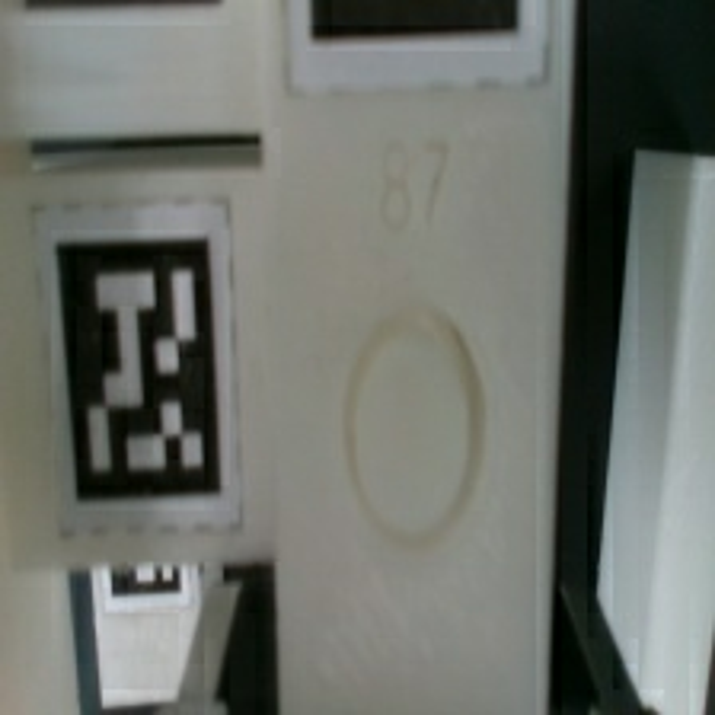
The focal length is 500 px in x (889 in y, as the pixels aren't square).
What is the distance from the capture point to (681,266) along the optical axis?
0.138 metres

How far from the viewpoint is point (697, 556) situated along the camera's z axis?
148 mm

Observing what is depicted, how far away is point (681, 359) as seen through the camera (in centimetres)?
14.0

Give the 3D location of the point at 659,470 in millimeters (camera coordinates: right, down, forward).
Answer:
(85, 19, 146)

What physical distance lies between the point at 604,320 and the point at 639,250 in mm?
17

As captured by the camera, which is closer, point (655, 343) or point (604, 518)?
point (655, 343)

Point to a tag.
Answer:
(135, 359)

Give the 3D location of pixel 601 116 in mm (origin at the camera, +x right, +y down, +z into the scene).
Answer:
(76, -42, 160)

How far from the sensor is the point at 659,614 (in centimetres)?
15.0

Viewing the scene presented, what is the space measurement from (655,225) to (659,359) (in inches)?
0.89

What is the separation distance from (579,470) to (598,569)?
0.023 metres

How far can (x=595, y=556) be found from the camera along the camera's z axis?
0.589 feet

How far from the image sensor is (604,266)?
0.167 meters

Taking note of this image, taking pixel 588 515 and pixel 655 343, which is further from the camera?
pixel 588 515

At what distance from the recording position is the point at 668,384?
0.466ft

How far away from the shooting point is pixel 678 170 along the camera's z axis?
0.457 feet

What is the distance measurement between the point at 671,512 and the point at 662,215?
48mm

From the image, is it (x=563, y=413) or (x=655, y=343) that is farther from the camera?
(x=563, y=413)
